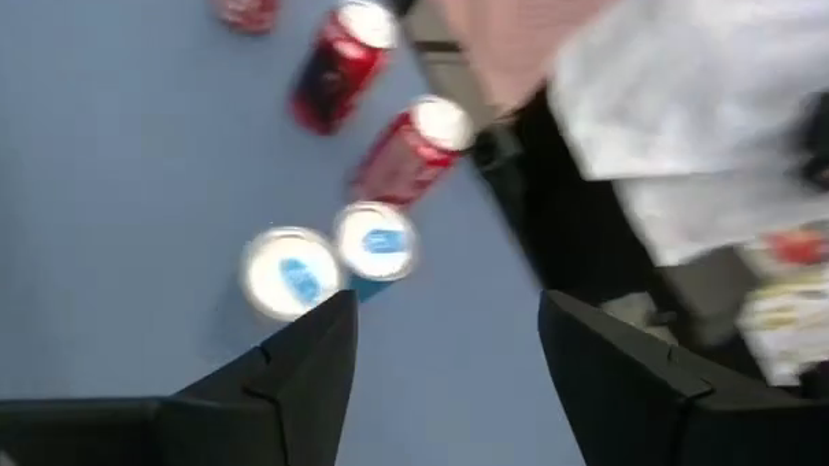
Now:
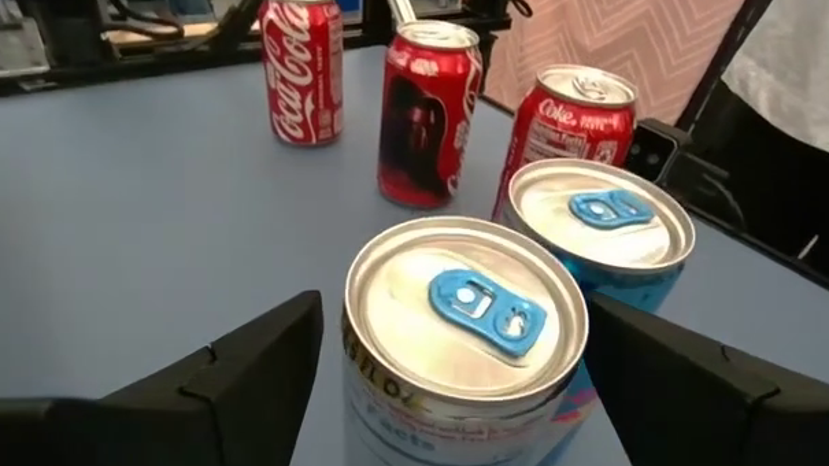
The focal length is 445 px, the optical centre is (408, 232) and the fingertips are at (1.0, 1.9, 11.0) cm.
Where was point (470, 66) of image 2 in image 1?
[378, 60]
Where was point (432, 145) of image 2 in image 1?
[332, 97]
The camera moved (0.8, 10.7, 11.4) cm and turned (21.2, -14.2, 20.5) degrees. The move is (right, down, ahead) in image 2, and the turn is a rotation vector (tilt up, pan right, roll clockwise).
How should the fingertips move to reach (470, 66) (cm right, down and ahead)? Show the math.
In image 1: (378, 60)
Lens distortion: small
Corrected for the turn = (378, 60) rotated by (-21.2, 14.2, -20.5) degrees = (460, 230)
Shift in y = 230 − 66 = 164 px
Pixels from centre = 230 − 232 = -2 px
Depth = (focal length × move down − pixels from centre × move ahead) / shift = (445 × 10.7 − (-2) × 11.4) / 164 = (4761.5 − (-22.8)) / 164 = 4784.3 / 164 = 29.2 cm
Right of the camera = (x − centre x) × depth / focal length = (470 − 408) × 29.2 / 445 = 4.1 cm
Down from the camera = (y − centre y) × depth / focal length = (66 − 232) × 29.2 / 445 = -10.9 cm
Offset = (right, down, depth) − fingertips = (4.1, -10.9, 29.2) − (1.0, 1.9, 11.0) = (3.1, -12.8, 18.2) cm
Between the fingers? no
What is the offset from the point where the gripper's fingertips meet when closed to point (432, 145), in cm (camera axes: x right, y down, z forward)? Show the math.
In image 1: (332, 97)
Lens distortion: small
Corrected for the turn = (332, 97) rotated by (-21.2, 14.2, -20.5) degrees = (431, 278)
Shift in y = 278 − 145 = 133 px
Pixels from centre = 278 − 232 = 46 px
Depth = (focal length × move down − pixels from centre × move ahead) / shift = (445 × 10.7 − 46 × 11.4) / 133 = (4761.5 − 524.4) / 133 = 4237.1 / 133 = 31.9 cm
Right of the camera = (x − centre x) × depth / focal length = (432 − 408) × 31.9 / 445 = 1.7 cm
Down from the camera = (y − centre y) × depth / focal length = (145 − 232) × 31.9 / 445 = -6.2 cm
Offset = (right, down, depth) − fingertips = (1.7, -6.2, 31.9) − (1.0, 1.9, 11.0) = (0.7, -8.1, 20.9) cm
Between the fingers? no
